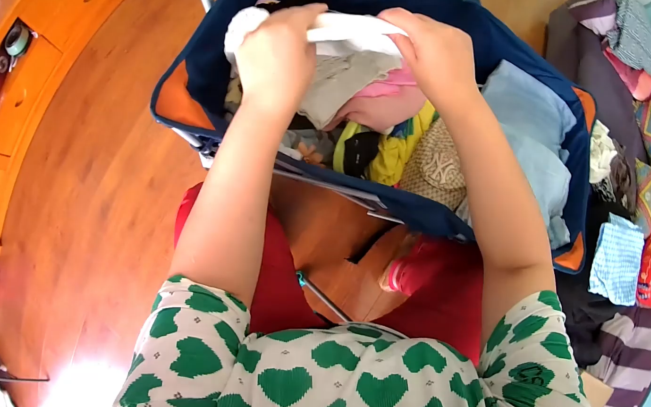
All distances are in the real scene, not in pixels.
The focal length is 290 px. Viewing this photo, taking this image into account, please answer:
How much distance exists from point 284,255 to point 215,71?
0.312 m

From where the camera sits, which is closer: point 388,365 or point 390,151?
point 388,365

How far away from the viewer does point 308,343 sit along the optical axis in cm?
27.0

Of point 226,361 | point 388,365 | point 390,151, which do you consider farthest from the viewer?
point 390,151

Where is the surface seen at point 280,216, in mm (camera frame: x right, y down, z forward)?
(-136, 40, 881)

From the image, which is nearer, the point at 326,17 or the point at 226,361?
the point at 226,361

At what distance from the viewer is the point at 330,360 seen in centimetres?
25.1

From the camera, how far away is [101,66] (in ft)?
2.596

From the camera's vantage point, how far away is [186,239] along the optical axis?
300 millimetres

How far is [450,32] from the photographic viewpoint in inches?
9.77

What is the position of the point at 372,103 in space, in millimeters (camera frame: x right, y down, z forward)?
(89, -188, 524)

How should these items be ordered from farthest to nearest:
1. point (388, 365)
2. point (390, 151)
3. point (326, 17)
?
point (390, 151), point (326, 17), point (388, 365)

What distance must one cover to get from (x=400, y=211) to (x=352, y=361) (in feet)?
0.784

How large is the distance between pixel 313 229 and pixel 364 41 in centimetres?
65.2

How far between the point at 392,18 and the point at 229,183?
0.249m

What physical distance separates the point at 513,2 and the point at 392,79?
147.1 centimetres

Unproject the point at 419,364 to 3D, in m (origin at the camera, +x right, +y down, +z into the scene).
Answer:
(0.094, 0.167, 0.255)

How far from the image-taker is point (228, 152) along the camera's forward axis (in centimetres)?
28.5

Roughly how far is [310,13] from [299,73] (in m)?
0.075

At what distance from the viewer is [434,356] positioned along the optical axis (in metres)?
0.265

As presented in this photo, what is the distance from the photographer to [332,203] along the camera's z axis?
93.7 centimetres

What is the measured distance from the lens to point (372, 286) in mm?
937
